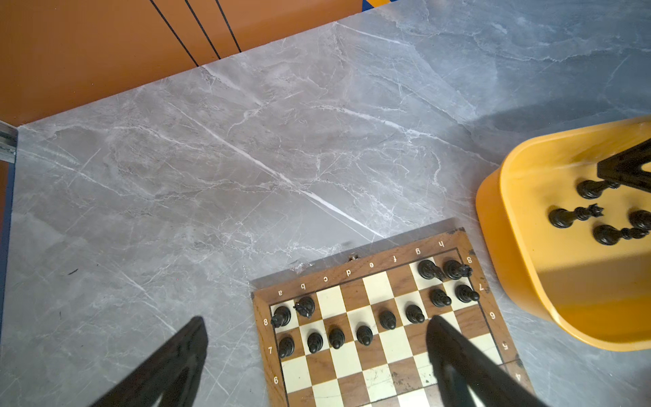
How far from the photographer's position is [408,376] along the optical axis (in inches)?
8.55

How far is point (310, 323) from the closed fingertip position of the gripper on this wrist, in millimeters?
159

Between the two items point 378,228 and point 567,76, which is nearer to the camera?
point 378,228

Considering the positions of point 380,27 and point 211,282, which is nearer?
point 211,282

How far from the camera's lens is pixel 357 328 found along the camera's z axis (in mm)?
231

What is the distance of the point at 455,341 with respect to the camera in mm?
77

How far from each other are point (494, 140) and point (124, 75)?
1.739 ft

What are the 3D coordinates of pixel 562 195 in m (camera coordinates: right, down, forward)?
(0.271, -0.004, 0.253)

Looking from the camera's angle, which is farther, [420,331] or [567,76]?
[567,76]

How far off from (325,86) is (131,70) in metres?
0.299

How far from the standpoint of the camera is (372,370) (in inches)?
8.71

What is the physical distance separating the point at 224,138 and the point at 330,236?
194mm

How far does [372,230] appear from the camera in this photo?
0.878ft

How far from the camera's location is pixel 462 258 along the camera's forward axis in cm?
23.7

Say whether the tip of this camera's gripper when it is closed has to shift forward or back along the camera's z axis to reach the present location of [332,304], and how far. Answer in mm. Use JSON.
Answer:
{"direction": "forward", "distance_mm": 145}

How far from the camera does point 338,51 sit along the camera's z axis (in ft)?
1.093

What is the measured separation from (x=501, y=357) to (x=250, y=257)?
270 millimetres

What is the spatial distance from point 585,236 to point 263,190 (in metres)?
0.359

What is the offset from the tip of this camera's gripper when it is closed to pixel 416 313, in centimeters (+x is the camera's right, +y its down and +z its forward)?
(9.4, 4.9, 12.1)

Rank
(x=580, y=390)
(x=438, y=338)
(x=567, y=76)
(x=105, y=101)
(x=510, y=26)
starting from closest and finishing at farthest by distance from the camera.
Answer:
(x=438, y=338) < (x=580, y=390) < (x=567, y=76) < (x=510, y=26) < (x=105, y=101)

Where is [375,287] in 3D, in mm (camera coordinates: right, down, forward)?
(61, 86, 239)

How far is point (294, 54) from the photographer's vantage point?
1.114 feet

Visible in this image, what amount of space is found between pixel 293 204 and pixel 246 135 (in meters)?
0.116

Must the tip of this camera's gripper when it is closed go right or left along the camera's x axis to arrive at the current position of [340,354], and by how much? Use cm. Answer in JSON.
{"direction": "right", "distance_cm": 2.4}

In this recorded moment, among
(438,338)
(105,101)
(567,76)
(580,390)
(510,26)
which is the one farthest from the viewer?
(105,101)

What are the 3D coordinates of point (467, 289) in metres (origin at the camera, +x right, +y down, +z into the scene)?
(0.145, 0.082, 0.221)

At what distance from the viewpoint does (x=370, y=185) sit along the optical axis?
28.1cm
